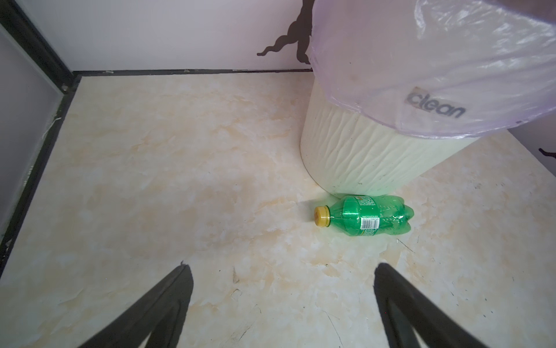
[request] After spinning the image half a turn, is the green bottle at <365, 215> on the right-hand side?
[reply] No
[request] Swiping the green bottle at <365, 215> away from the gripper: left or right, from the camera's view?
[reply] Right
